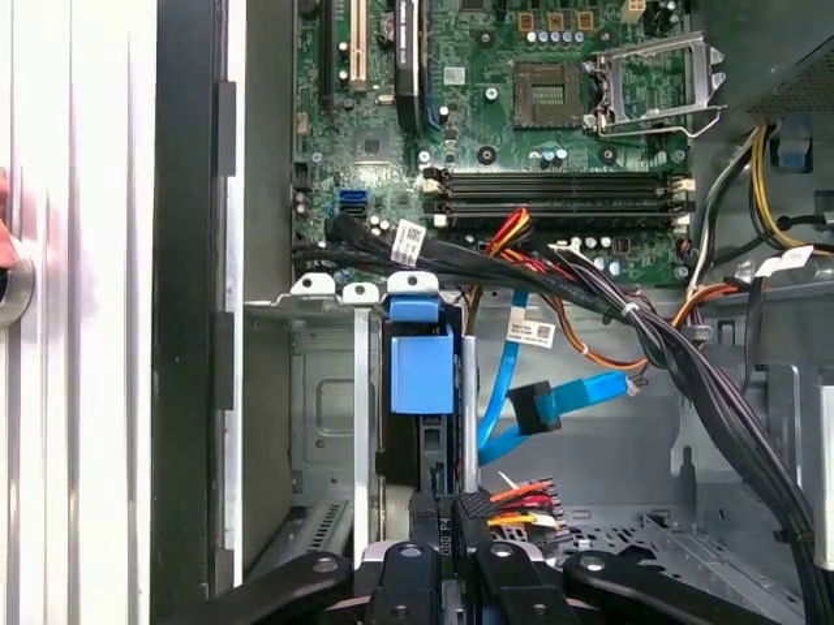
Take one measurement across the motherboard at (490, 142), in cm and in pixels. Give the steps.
Real size ≈ 24.2 cm
Opposite edges: (295, 142), (687, 142)
Apparent size = 687 - 295 = 392 px
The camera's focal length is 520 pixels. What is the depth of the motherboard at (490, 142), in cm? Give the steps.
Distance from the camera = focal length · real size / apparent size = 520 · 24.2 / 392 = 32.1 cm
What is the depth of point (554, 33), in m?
0.31
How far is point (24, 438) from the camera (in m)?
0.34
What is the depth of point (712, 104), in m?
0.29
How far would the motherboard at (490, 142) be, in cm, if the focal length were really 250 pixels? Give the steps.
Distance from the camera = focal length · real size / apparent size = 250 · 24.2 / 392 = 15.4 cm
